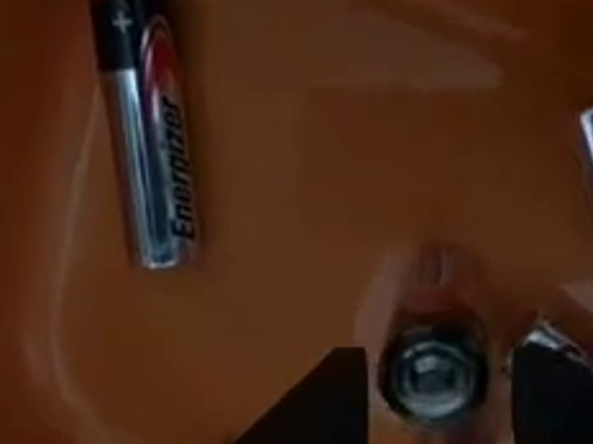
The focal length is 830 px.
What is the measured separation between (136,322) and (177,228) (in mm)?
29

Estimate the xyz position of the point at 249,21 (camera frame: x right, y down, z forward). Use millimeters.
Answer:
(-8, -35, 149)

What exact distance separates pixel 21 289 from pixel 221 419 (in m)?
0.05

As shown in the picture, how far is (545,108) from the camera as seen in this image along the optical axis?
0.448 feet

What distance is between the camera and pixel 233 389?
0.17m

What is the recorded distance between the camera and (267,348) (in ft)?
0.54

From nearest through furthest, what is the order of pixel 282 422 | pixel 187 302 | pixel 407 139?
1. pixel 282 422
2. pixel 407 139
3. pixel 187 302

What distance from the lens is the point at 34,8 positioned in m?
0.14

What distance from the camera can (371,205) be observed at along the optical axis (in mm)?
150

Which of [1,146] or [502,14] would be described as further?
[1,146]

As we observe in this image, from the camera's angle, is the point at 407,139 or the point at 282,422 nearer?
the point at 282,422

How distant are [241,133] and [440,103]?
0.04m

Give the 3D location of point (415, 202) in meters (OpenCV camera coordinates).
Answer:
(0.021, -0.003, 0.148)

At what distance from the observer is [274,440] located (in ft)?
0.25

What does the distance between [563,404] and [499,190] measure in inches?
2.52

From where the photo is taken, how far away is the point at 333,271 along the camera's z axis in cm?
15.6

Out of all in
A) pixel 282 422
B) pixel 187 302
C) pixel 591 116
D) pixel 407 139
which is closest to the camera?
pixel 282 422

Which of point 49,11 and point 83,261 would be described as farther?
point 83,261

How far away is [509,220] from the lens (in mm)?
143

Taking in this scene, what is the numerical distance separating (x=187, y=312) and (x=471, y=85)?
0.234 feet

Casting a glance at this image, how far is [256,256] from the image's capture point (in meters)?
0.16

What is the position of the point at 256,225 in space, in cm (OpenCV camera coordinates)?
(-0.7, 0.1, 15.8)
